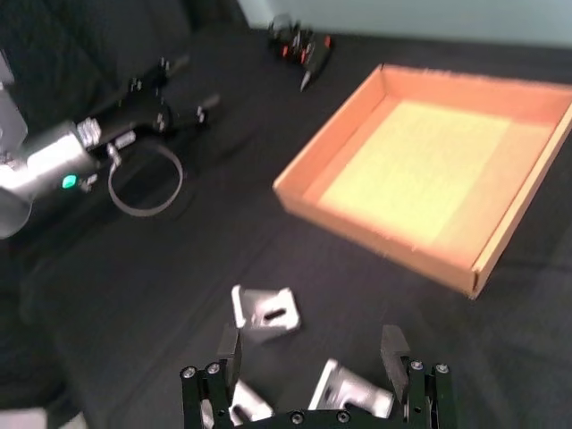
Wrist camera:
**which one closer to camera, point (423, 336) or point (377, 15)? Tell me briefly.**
Out of point (423, 336) and point (377, 15), closest to the camera is point (423, 336).

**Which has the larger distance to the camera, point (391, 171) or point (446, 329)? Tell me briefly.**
Between point (391, 171) and point (446, 329), the greater distance from the camera belongs to point (391, 171).

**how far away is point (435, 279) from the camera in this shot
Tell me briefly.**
Point (435, 279) appears at a camera distance of 279 millimeters.

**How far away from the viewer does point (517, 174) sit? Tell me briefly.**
Point (517, 174) sits 311 millimeters from the camera.

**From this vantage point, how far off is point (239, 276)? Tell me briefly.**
Point (239, 276) lies at roughly 345 millimeters from the camera.

